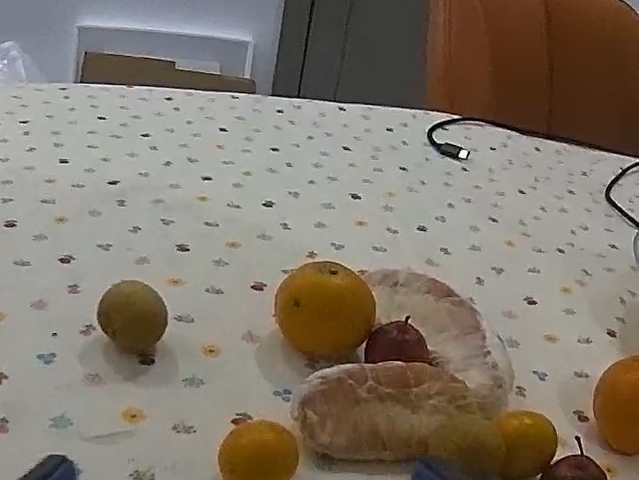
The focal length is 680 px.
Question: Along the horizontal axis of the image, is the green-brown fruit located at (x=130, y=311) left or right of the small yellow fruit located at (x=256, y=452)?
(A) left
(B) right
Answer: A

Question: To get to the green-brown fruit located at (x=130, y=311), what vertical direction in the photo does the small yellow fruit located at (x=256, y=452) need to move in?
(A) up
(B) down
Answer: A

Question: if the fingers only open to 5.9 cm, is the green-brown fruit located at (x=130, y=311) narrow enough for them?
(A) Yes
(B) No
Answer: A

